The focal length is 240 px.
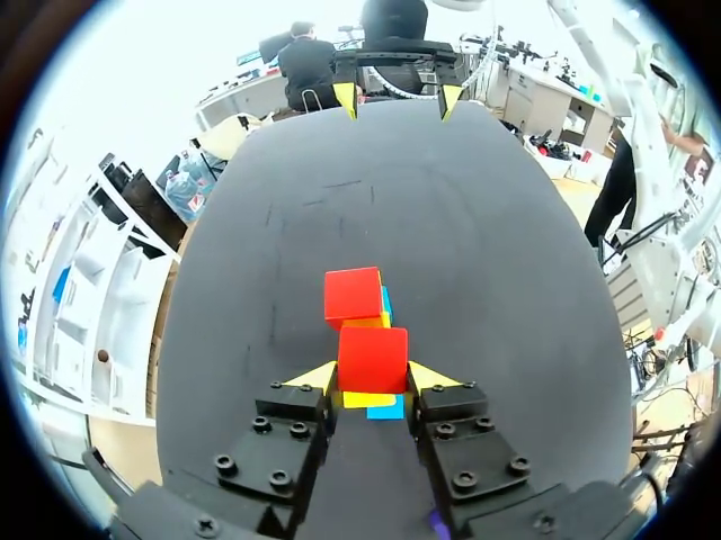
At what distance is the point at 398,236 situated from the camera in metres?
0.292

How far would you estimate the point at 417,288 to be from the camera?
255mm

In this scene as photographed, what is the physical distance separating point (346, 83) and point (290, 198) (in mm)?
218

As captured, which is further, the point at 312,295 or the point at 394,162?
the point at 394,162

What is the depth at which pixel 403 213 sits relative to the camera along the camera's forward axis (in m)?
0.310

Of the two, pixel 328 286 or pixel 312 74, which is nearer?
pixel 328 286

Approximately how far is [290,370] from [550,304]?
0.307m

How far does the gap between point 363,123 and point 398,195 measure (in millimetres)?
272

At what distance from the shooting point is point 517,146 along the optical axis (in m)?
0.382

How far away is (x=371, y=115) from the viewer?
48.1 centimetres

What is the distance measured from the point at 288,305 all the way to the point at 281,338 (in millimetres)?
40

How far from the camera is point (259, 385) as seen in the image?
218mm

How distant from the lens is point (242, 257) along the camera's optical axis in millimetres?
306

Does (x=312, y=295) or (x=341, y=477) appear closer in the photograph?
(x=341, y=477)

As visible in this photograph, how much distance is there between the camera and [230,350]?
0.787ft

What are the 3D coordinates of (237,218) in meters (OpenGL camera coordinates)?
(-0.227, 0.096, -0.349)

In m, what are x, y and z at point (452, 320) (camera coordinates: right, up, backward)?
(0.084, -0.047, -0.234)
